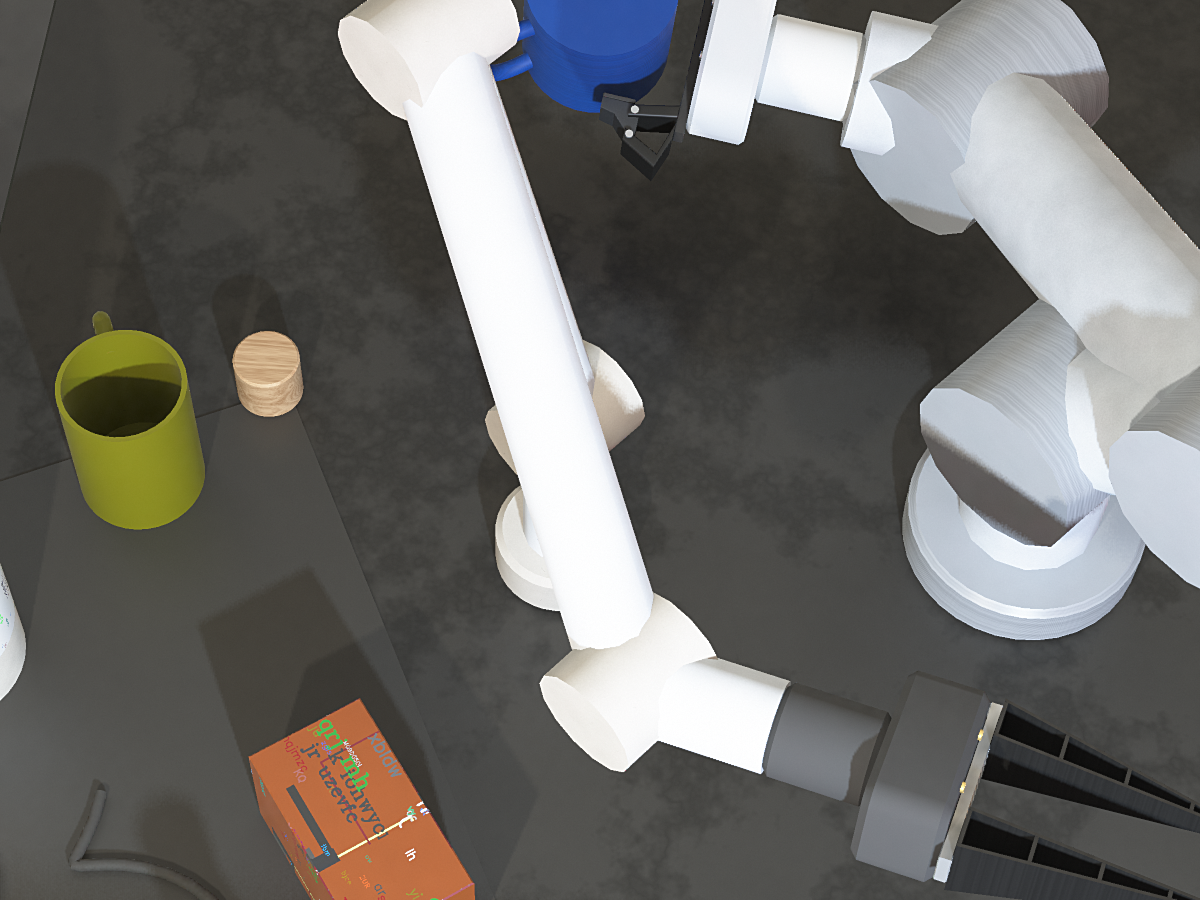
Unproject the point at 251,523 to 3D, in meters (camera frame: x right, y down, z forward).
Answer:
(-0.202, 0.043, 1.568)

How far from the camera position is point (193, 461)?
1545mm

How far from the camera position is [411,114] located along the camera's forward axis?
124.6cm

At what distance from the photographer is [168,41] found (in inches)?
68.70

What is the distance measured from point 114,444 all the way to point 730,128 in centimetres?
39.0

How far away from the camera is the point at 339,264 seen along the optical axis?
1.662m

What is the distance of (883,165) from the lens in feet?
5.147

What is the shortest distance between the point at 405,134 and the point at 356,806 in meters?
0.496

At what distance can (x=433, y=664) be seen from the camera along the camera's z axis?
152.7 cm

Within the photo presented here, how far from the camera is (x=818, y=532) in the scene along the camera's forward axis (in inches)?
62.07

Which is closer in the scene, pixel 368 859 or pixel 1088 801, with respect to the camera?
pixel 1088 801

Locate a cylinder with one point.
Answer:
(268, 373)

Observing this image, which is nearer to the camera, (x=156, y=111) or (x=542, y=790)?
(x=542, y=790)

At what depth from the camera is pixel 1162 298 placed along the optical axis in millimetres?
1363

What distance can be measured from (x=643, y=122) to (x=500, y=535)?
0.821 feet

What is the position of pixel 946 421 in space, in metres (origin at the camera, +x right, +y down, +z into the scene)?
(0.184, -0.015, 1.437)

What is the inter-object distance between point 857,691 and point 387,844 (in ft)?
0.973

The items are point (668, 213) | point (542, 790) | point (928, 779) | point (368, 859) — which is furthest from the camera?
point (668, 213)
